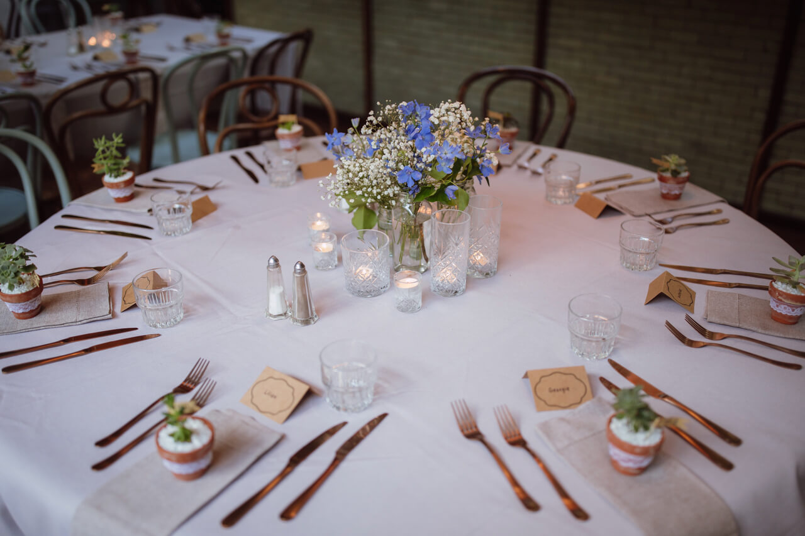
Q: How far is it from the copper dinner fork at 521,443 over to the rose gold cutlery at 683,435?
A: 18.9 centimeters
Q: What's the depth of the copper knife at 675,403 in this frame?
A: 116.1 centimeters
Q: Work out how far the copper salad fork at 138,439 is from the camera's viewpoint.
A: 112.0 centimeters
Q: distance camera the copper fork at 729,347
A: 126.1 centimeters
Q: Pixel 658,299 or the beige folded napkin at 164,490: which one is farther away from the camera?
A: Pixel 658,299
